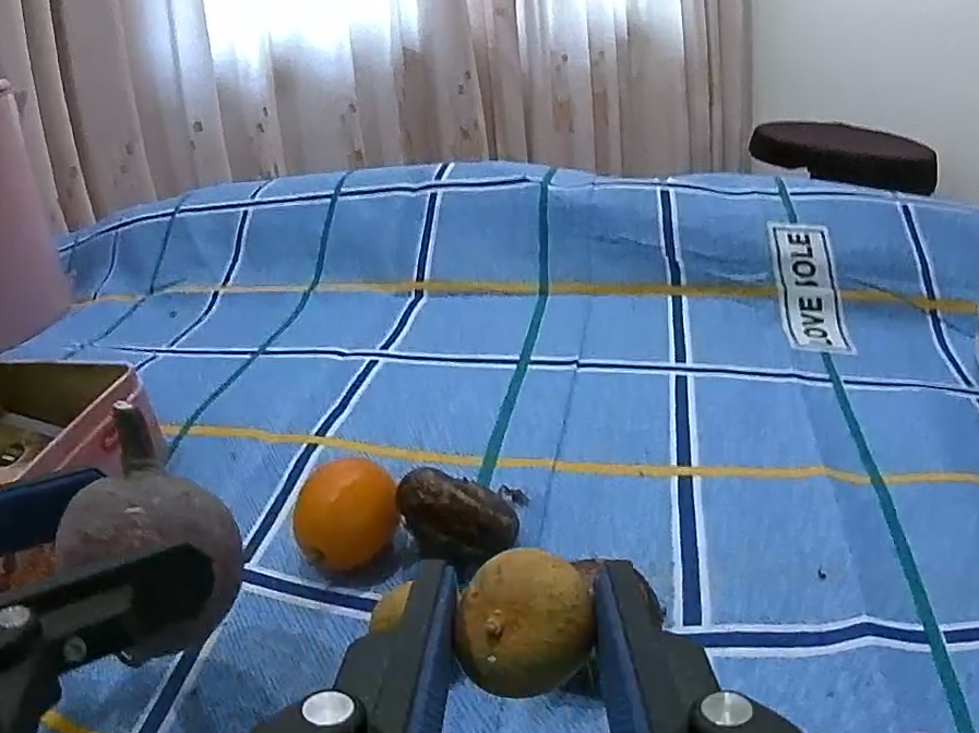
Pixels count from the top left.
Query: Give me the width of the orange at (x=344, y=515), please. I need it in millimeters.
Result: Somewhere near 39 mm.
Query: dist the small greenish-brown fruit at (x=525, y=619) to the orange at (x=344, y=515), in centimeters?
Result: It's about 11.4 cm.
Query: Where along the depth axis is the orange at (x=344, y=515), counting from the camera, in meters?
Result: Looks like 0.208 m.
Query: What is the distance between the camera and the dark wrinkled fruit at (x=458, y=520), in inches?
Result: 8.1 in or so.
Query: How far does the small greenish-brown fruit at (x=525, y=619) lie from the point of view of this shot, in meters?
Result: The camera is 0.109 m from the small greenish-brown fruit at (x=525, y=619).
